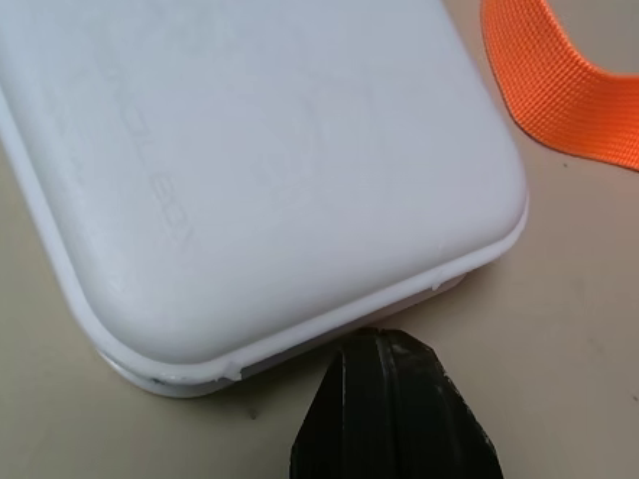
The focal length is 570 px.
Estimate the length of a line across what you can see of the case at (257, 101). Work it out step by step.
Physical size ≈ 8.9 cm
Edge pixels: (27, 198), (449, 22)
Size in pixels = √((449 − 27)² + (198 − 22)²) = 457 px
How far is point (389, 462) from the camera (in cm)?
7.9
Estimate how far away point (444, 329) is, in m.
0.128
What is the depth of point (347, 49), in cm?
10.8
